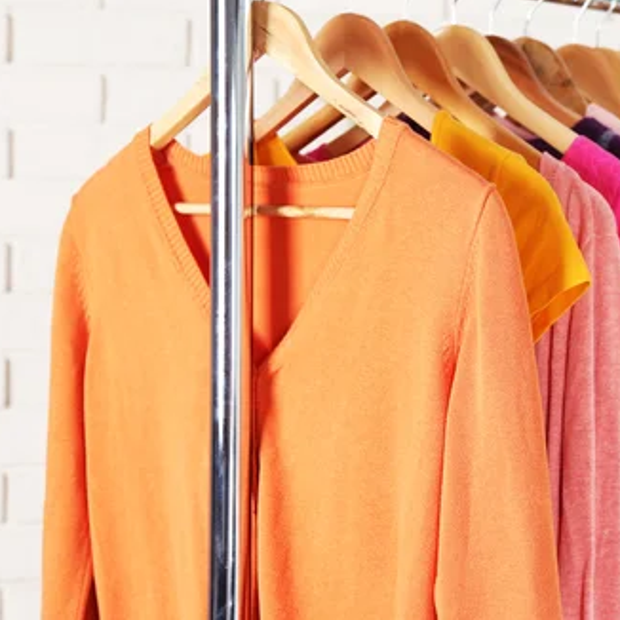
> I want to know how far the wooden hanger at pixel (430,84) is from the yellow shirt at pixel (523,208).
roughly 0.26 m
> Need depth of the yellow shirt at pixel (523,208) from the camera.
roughly 2.24 m
